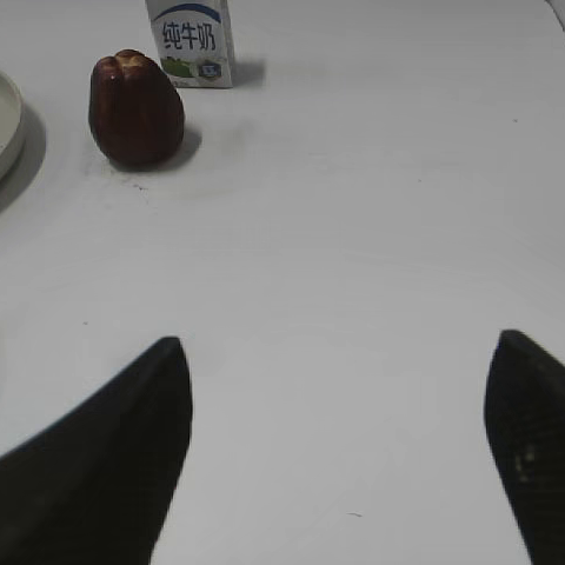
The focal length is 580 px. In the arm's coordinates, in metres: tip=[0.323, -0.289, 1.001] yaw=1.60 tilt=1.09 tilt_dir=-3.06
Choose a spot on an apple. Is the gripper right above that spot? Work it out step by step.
Apple: pixel (135, 108)
Where the gripper would land: below the picture
Error right in the picture ~ -0.161 m
Error up in the picture ~ 0.302 m
Picture right, in the arm's axes = (cos(yaw), sin(yaw)) = (cos(1.60), sin(1.60)) = (-0.029, 1.000)
Picture up, in the arm's axes = (-sin(yaw), cos(yaw)) = (-1.000, -0.029)
Move = error right * picture right + error up * picture up = -0.161 * (-0.029, 1.000) + 0.302 * (-1.000, -0.029) = (-0.297, -0.170) m
Target = tip + move = (0.323, -0.289) + (-0.297, -0.170) = (0.026, -0.459) m
Length of the move = sqrt((-0.297)**2 + (-0.170)**2) = 0.342 m
Lined up (within 0.02 m)? 0.342 >= 0.02, so no
